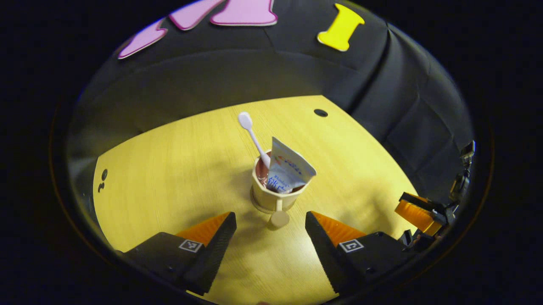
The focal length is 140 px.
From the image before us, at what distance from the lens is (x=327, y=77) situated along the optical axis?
15.53 inches

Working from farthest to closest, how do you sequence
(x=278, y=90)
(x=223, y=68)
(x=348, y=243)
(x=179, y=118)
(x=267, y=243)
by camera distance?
(x=278, y=90), (x=179, y=118), (x=223, y=68), (x=267, y=243), (x=348, y=243)

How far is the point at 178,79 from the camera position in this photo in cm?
20.9

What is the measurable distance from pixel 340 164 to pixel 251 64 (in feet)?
1.142

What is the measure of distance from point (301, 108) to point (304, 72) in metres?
0.140

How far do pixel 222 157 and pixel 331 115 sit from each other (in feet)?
1.210

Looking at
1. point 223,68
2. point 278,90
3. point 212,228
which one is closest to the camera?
point 212,228

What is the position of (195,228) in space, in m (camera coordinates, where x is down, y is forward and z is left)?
(0.074, 0.091, 0.067)

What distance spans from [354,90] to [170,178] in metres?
0.816

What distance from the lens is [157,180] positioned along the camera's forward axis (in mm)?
208

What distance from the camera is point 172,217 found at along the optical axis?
0.171 metres

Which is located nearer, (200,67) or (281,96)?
(200,67)

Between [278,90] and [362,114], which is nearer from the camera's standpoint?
[278,90]

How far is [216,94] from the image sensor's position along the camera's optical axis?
1.040 ft

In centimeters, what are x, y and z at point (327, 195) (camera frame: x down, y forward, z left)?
(8.6, 23.0, -10.8)

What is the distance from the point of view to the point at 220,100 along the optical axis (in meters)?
0.343

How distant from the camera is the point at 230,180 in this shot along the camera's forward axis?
235 millimetres

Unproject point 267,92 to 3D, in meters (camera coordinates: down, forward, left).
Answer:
(-0.227, 0.390, 0.009)

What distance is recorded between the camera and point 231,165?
25.6cm

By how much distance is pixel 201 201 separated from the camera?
20.2cm

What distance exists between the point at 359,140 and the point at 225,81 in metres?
0.418

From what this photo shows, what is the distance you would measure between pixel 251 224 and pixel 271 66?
0.410 m

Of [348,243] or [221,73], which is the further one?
[221,73]
